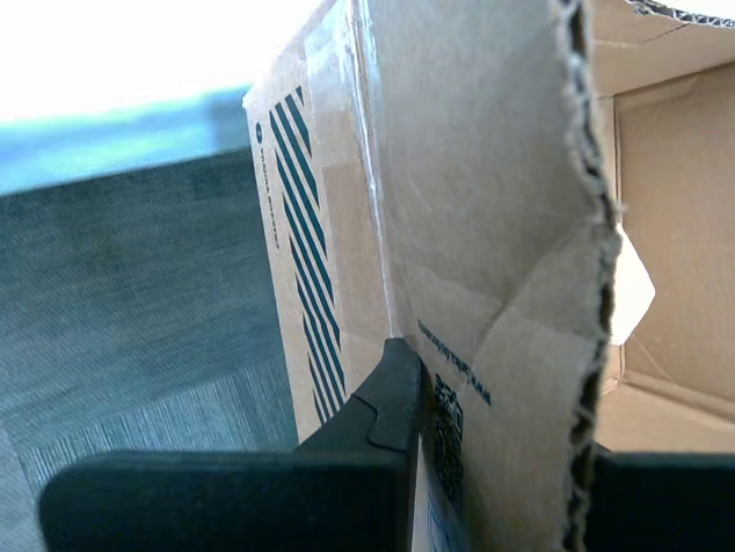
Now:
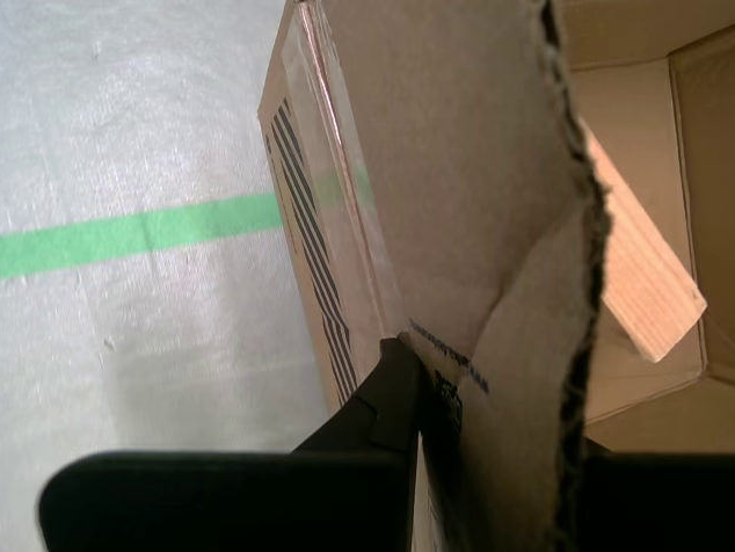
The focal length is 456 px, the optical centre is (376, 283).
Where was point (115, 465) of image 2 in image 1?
on the gripper
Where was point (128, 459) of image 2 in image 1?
on the gripper
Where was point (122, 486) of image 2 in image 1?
on the gripper
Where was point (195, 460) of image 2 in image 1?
on the gripper
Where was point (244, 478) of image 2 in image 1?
on the gripper
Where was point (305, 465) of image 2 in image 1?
on the gripper
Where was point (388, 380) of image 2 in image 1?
on the gripper
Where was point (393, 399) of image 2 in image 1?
on the gripper
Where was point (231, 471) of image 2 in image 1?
on the gripper
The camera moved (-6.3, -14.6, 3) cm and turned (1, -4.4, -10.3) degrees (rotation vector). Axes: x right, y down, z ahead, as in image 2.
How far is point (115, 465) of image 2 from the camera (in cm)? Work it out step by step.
In image 1: it moves with the camera, so can't triangulate
Estimated depth ≈ 3.3 cm
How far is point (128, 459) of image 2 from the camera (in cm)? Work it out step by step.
In image 1: it moves with the camera, so can't triangulate
Estimated depth ≈ 3.3 cm
